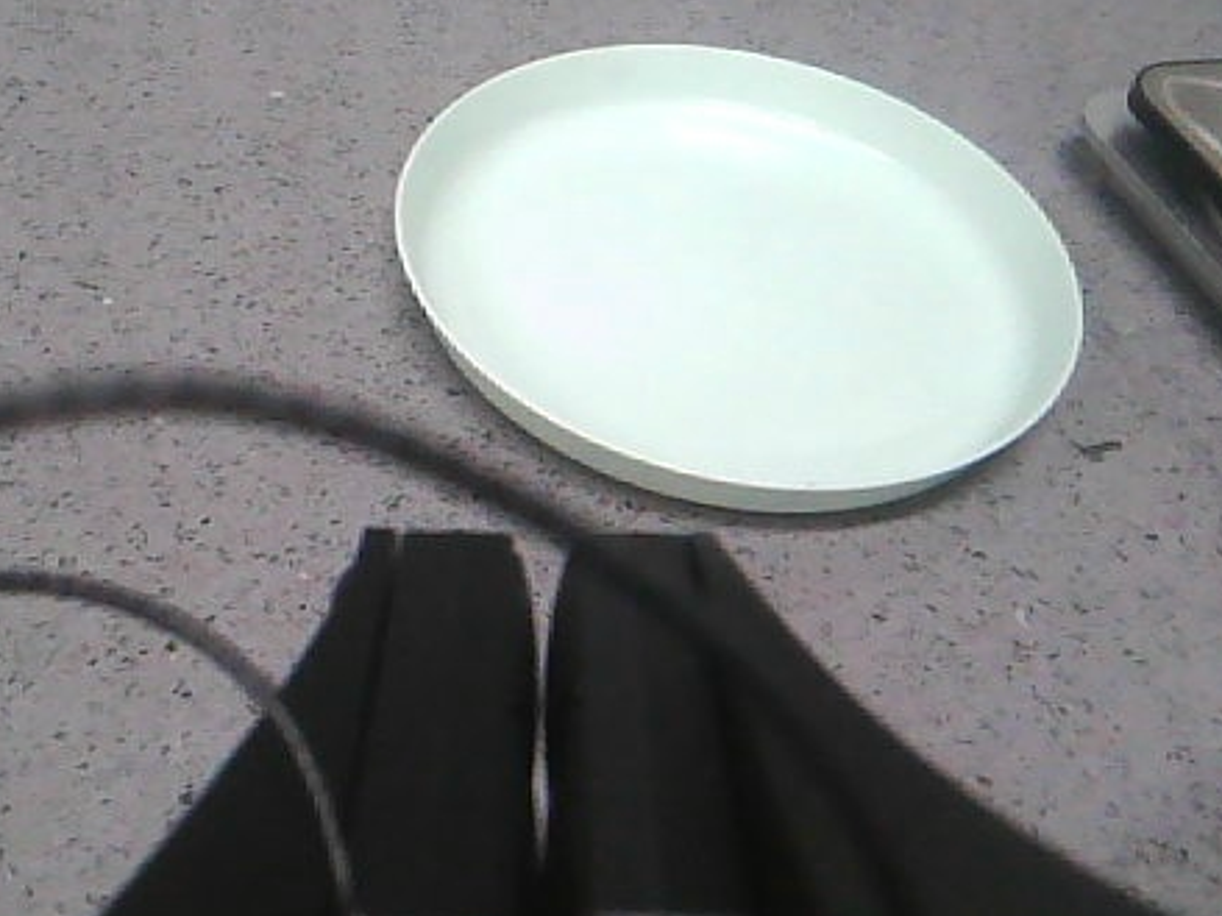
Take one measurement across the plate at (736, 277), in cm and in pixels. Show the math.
Physical size ≈ 17.8 cm
Edge pixels: (396, 195), (1073, 364)
Apparent size = √((1073 - 396)² + (364 - 195)²) = 698 px
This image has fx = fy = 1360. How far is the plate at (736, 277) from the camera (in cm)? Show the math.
Distance = focal length · physical size / apparent size = 1360 · 17.8 / 698 = 34.7 cm
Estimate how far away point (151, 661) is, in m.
0.28
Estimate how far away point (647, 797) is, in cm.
8.7
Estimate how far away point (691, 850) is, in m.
0.08
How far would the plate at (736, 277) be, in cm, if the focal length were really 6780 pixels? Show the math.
Distance = focal length · physical size / apparent size = 6780 · 17.8 / 698 = 172.9 cm
